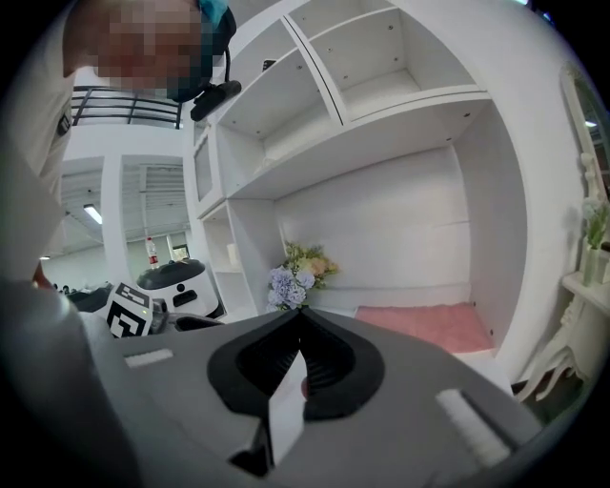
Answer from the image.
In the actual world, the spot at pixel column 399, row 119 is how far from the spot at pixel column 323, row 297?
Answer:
0.618 meters
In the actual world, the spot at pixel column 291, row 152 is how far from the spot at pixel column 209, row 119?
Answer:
0.487 meters
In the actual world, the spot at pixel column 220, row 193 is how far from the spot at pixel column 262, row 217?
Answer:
0.187 meters
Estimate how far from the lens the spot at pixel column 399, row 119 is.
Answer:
0.180 meters
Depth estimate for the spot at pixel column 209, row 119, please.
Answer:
0.414 meters
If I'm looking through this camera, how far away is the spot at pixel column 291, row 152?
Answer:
0.279 meters
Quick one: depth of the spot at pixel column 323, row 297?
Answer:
0.586 meters
